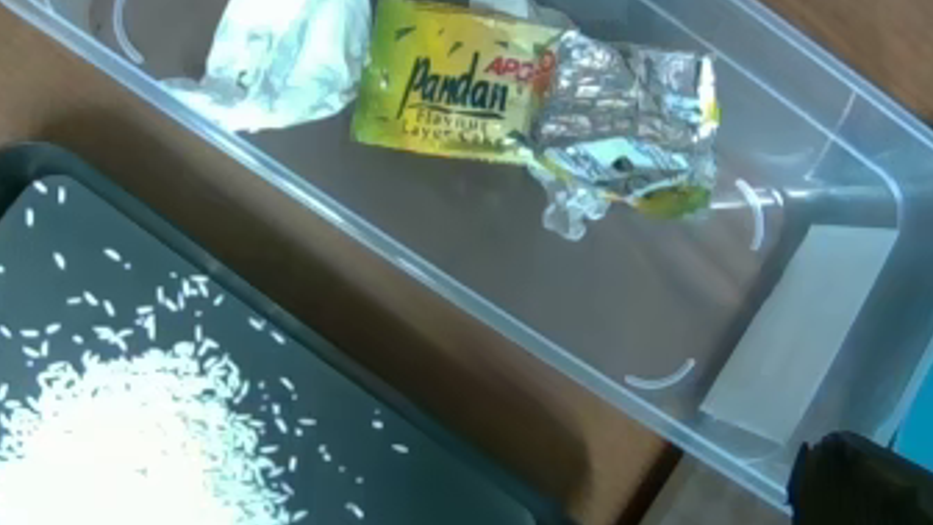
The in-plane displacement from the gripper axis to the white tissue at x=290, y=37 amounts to 0.028 metres to the left and 0.030 metres down.
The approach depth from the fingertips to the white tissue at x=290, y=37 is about 0.242 metres.
